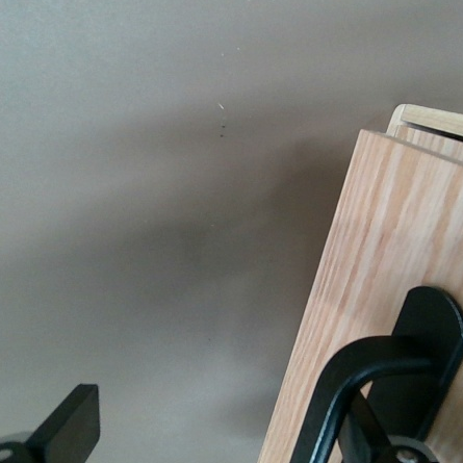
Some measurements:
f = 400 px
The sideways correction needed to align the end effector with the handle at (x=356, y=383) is 5.0 centimeters right.
